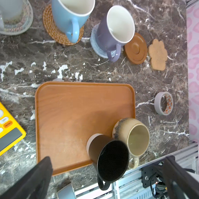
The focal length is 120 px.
- gripper lateral delta to the cream cup at (136, 135): Right: 9.8 centimeters
- the cream cup at (136, 135) approach-axis distance ahead of gripper: 20.9 centimeters
